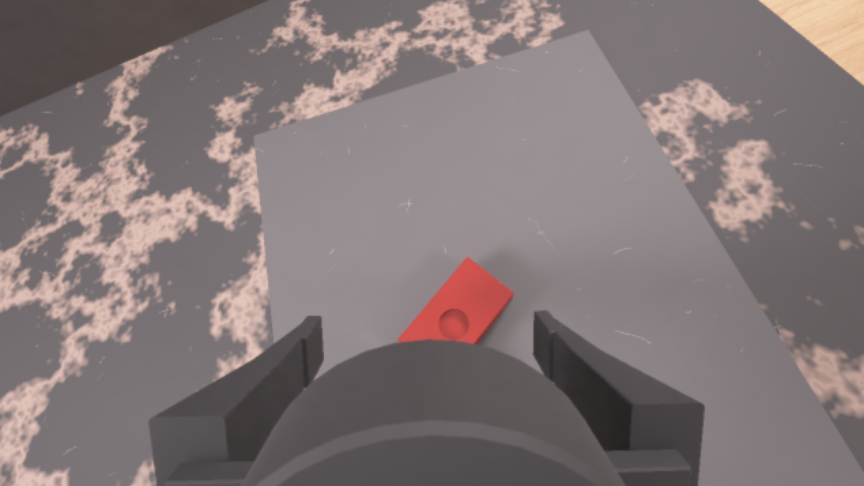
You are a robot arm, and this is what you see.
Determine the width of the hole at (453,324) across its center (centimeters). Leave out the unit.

1.7

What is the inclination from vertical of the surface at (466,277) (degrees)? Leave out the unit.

90

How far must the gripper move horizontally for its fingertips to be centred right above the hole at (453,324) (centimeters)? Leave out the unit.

1.2

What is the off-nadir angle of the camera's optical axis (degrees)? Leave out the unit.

20

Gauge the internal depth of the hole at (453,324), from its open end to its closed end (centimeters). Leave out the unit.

0.4

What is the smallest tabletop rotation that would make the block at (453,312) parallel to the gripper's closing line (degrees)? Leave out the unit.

48

